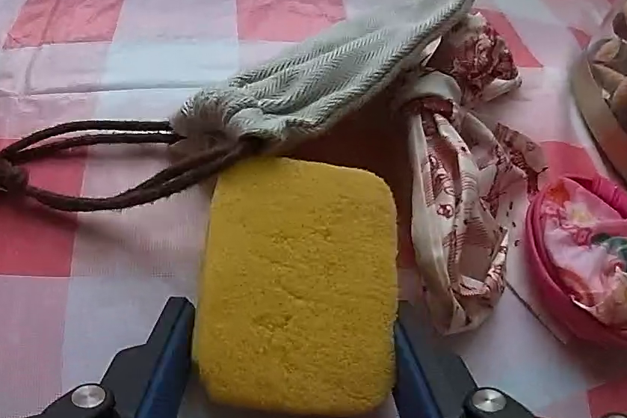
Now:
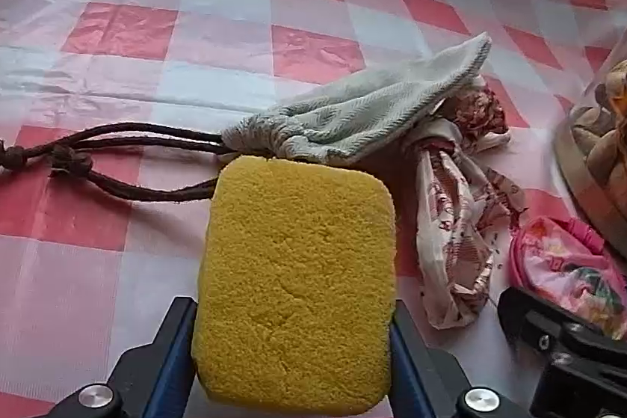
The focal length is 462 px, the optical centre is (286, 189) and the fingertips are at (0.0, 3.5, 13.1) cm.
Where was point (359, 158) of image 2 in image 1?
[329, 126]
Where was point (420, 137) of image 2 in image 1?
[409, 98]
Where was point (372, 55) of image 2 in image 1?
[353, 0]
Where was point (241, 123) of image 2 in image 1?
[185, 103]
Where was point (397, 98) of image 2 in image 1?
[374, 49]
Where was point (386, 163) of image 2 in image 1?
[369, 131]
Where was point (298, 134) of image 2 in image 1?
[248, 107]
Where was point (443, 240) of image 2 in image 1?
[443, 230]
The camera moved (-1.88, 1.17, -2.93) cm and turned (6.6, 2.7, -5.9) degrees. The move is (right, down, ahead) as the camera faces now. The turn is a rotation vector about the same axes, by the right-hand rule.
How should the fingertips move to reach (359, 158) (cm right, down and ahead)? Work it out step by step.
Same point in image 1: (329, 126)
Lens distortion: small
With the camera's turn undone = (329, 126) rotated by (-6.6, -2.7, 5.9) degrees = (310, 183)
Disparity in x = 310 - 359 = -49 px
Pixels from centre = 310 - 286 = 24 px
Depth = (focal length * move right - pixels from centre * move ahead) / disparity = (462 * (-1.88) - 24 * (-2.93)) / (-49) = (-868.56 - (-70.32)) / (-49) = -798.24 / (-49) = 16.3 cm
Right of the camera = (x - centre x) * depth / focal length = (359 - 286) * 16.3 / 462 = 2.6 cm
Down from the camera = (y - centre y) * depth / focal length = (158 - 189) * 16.3 / 462 = -1.1 cm
From the fingertips = (right, down, depth) - fingertips = (2.6, -1.1, 16.3) - (0.0, 3.5, 13.1) = (2.6, -4.6, 3.2) cm
Would closing now pinch that exact spot? no
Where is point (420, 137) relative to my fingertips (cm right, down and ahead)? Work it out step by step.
Same point in image 1: (409, 98)
Lens distortion: small
With the camera's turn undone = (409, 98) rotated by (-6.6, -2.7, 5.9) degrees = (390, 165)
Disparity in x = 390 - 420 = -30 px
Pixels from centre = 390 - 286 = 104 px
Depth = (focal length * move right - pixels from centre * move ahead) / disparity = (462 * (-1.88) - 104 * (-2.93)) / (-30) = (-868.56 - (-304.72)) / (-30) = -563.84 / (-30) = 18.8 cm
Right of the camera ≈ 5.7 cm
Down from the camera ≈ -2.2 cm
From the fingertips = (right, down, depth) - fingertips = (5.7, -2.2, 18.8) - (0.0, 3.5, 13.1) = (5.7, -5.7, 5.7) cm
Would closing now pinch that exact spot? no
